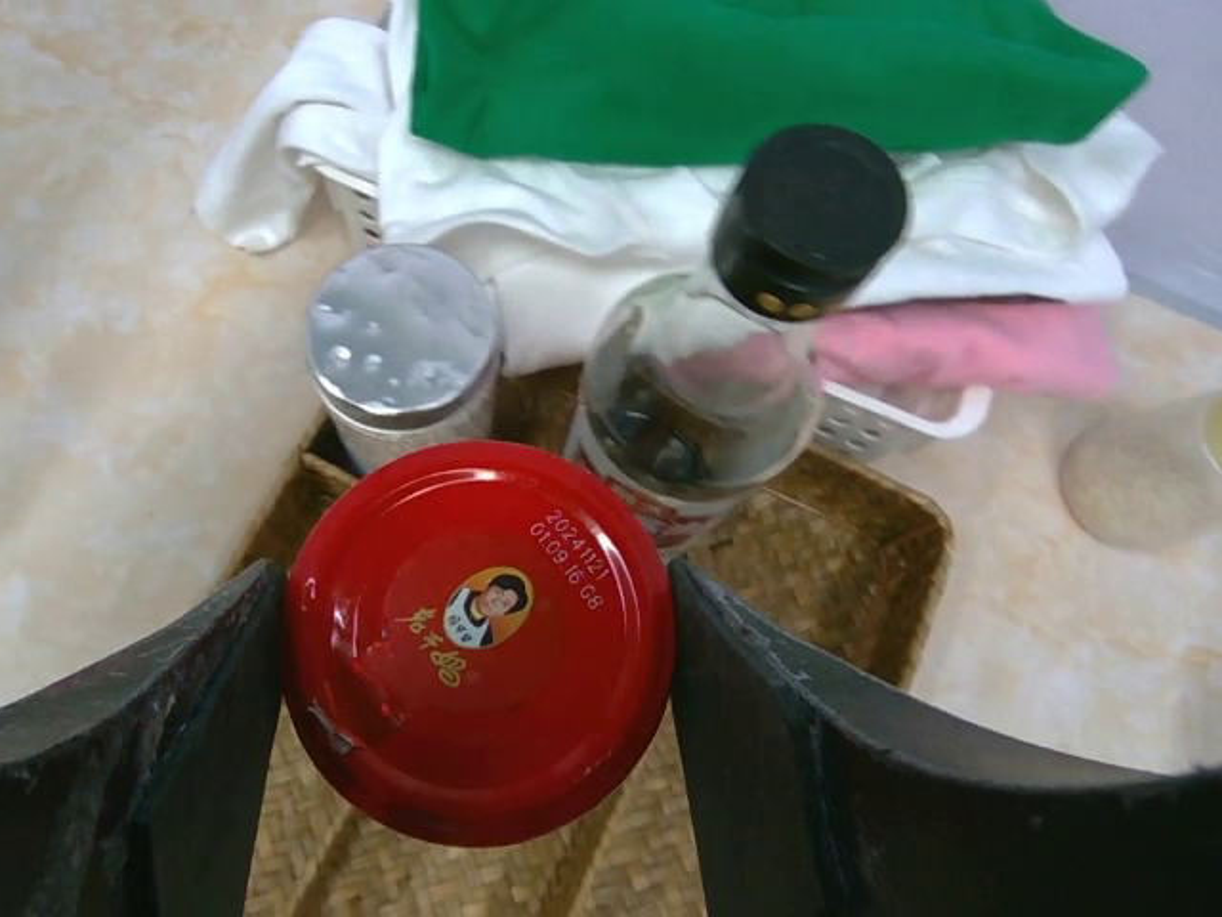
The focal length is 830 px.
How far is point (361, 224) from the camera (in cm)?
37.8
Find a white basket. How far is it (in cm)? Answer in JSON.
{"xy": [871, 428], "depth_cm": 34.0}
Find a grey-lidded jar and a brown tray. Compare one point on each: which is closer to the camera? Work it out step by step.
Grey-lidded jar: at (405, 354), depth: about 24.1 cm
Brown tray: at (833, 545), depth: about 38.5 cm
Comparison: 24.1 < 38.5
Closer: grey-lidded jar
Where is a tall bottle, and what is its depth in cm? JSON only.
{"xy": [697, 402], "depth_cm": 20.3}
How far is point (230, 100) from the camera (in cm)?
44.8
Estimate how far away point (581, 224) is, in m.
0.29
